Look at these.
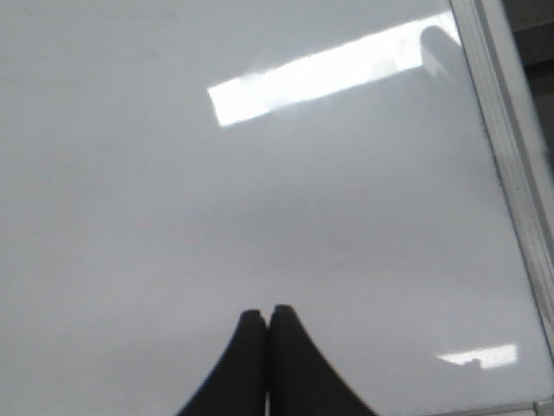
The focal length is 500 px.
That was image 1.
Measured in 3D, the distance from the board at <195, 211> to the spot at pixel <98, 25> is 0.114 meters.
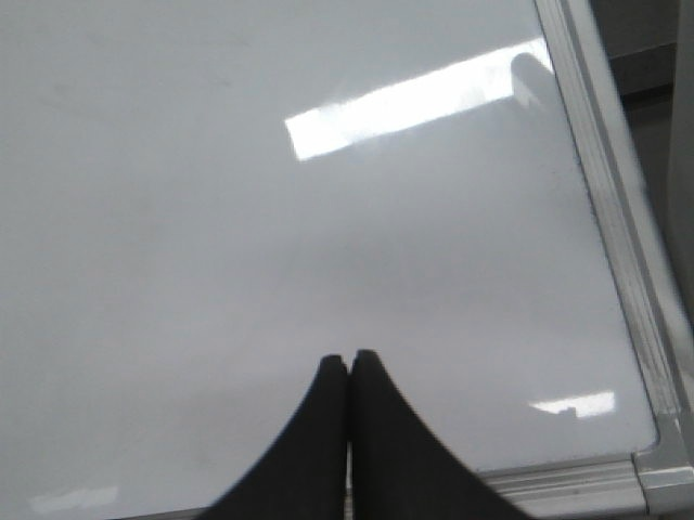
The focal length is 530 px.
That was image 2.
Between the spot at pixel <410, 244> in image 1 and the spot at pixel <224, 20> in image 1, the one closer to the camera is the spot at pixel <410, 244> in image 1.
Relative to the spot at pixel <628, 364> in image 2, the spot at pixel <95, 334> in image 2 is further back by 0.047 meters.
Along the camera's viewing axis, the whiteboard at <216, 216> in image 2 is 0.244 meters out.
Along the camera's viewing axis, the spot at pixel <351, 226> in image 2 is 0.232 meters out.
